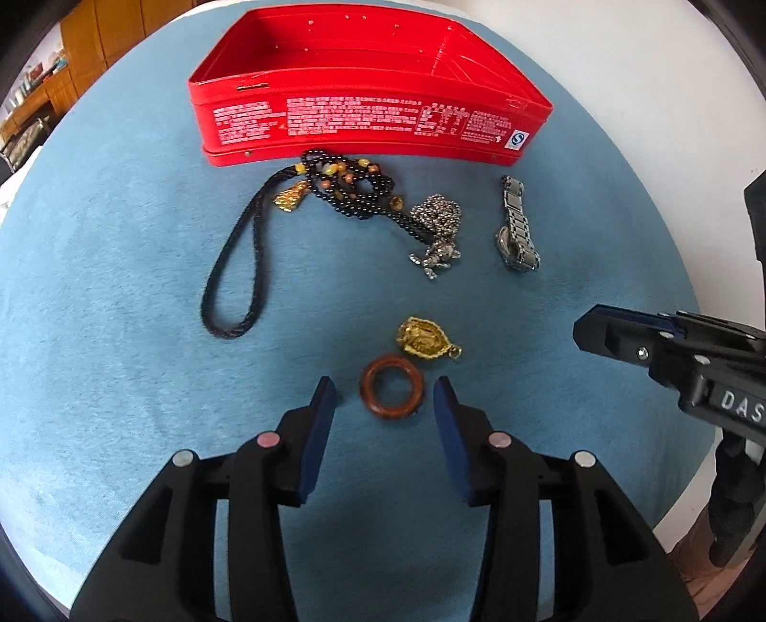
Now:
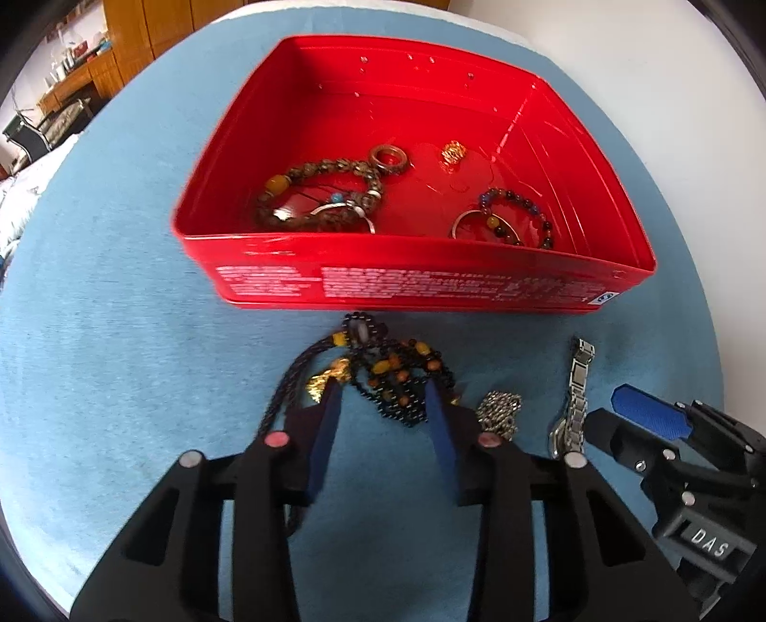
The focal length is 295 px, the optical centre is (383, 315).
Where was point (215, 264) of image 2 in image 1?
[213, 106]
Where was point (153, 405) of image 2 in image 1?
[139, 246]
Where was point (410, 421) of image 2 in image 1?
[361, 213]
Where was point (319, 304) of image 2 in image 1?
[282, 146]
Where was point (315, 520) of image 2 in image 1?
[278, 307]
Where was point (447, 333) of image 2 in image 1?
[385, 164]
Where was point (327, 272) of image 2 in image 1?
[290, 104]
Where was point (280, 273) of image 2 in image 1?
[257, 110]
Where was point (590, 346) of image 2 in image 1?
[517, 181]
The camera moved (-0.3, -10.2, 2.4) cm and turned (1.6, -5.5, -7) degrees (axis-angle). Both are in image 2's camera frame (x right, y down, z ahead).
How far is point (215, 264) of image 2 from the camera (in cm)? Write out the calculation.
Same point in image 1: (213, 106)
Lens distortion: too large to triangulate
Depth by eye: about 9.7 cm
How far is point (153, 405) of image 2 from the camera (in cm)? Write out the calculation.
Same point in image 1: (139, 246)
Lens distortion: too large to triangulate
Depth by eye: about 11.6 cm
